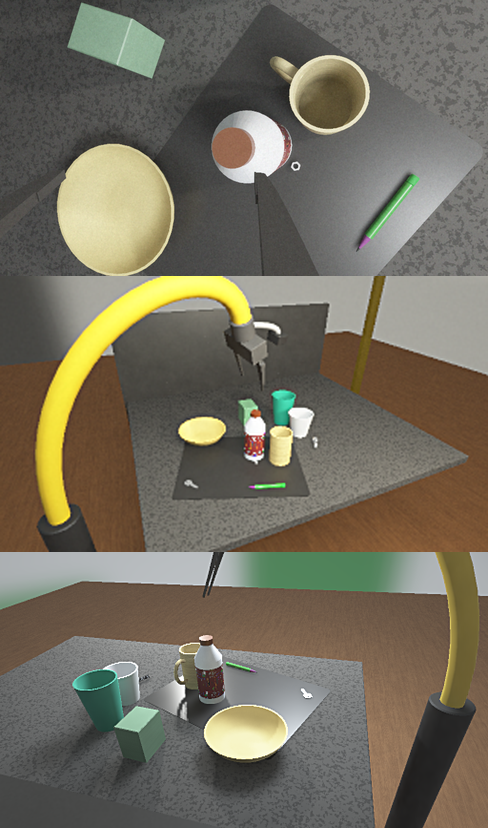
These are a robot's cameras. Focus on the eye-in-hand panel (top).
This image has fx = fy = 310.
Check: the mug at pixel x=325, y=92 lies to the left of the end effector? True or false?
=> false
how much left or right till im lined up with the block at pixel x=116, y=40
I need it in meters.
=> left: 0.10m
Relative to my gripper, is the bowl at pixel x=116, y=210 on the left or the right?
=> left
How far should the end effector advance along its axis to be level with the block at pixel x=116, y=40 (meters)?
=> 0.23m
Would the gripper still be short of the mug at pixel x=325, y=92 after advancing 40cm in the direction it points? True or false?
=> false
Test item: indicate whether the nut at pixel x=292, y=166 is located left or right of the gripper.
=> right
